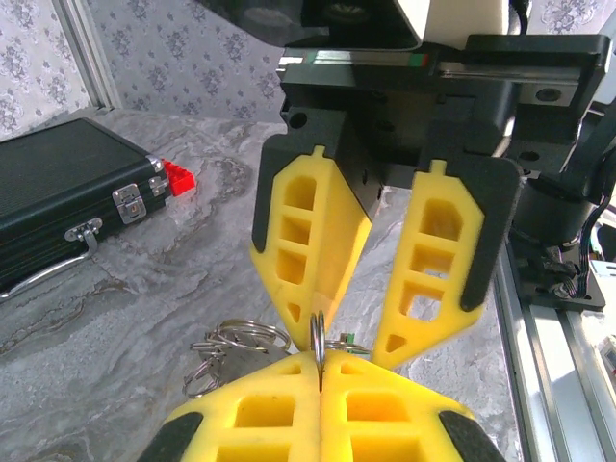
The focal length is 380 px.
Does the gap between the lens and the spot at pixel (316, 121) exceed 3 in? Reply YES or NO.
YES
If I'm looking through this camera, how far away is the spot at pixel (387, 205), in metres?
0.46 m
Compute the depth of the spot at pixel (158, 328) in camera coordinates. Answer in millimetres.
321 mm
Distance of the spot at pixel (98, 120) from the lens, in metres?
0.67 m
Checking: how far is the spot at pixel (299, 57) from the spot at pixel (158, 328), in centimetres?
27 cm
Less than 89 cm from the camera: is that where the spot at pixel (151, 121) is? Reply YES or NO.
YES
